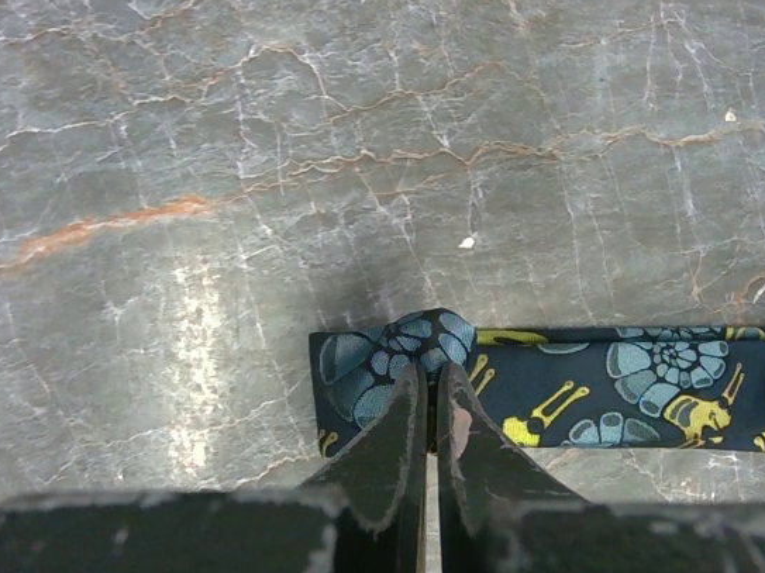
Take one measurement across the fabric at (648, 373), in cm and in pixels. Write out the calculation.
Actual size ~ 3.9 cm
Edge pixels: (648, 327), (648, 445)
Apparent size = 445 - 327 = 118 px
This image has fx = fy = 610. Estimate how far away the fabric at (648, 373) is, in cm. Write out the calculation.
Distance = focal length * actual size / apparent size = 610 * 3.9 / 118 = 20.2 cm
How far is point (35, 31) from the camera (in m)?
0.169
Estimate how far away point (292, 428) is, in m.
0.188
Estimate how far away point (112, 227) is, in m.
0.176
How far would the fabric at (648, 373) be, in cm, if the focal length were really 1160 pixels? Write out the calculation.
Distance = focal length * actual size / apparent size = 1160 * 3.9 / 118 = 38.3 cm
